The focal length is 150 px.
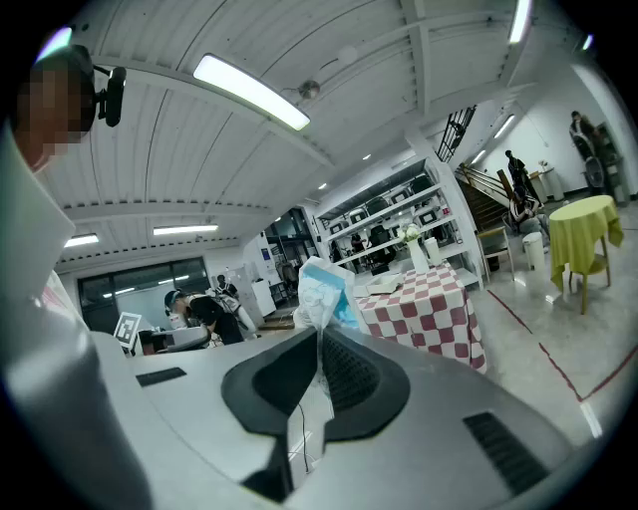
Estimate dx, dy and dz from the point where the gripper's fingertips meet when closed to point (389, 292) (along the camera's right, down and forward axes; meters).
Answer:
(0.410, 0.174, 0.728)

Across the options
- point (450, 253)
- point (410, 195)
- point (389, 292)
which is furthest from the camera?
point (410, 195)

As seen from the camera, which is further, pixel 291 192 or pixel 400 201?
pixel 291 192

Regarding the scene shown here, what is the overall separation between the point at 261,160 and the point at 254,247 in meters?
3.836

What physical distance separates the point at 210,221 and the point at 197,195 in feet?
3.637

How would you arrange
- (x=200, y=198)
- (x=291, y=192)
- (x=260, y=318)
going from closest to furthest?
1. (x=200, y=198)
2. (x=291, y=192)
3. (x=260, y=318)

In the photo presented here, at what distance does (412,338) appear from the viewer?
0.628 m

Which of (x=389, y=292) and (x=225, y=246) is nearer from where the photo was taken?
(x=389, y=292)

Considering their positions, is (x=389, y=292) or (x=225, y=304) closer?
(x=389, y=292)

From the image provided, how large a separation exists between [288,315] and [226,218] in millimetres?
3019

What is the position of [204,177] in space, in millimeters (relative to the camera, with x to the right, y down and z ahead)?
(-1822, -1198, 1864)

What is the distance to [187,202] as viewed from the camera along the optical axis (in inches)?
84.20

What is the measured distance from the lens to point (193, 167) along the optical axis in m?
1.587

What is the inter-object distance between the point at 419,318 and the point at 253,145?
2.585 metres

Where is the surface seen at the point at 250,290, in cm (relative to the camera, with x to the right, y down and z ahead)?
(-212.3, 109.4, 423.2)

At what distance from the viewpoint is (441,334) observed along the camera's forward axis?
0.537m

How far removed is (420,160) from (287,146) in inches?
76.41

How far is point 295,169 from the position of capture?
2.681m

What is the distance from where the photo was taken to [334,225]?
8.397ft

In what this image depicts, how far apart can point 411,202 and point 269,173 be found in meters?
2.420

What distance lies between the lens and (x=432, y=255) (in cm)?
90.3

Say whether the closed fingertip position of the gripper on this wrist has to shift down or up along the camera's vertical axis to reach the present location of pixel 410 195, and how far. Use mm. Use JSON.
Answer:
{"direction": "up", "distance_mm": 888}

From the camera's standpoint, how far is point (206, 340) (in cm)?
20.5

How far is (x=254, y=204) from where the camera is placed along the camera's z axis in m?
3.311

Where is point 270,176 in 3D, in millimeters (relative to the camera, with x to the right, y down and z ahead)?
(-956, -1467, 2590)

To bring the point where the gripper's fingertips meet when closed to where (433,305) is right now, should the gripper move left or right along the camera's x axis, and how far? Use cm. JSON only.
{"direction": "right", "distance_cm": 50.2}

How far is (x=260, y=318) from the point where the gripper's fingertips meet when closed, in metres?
4.804
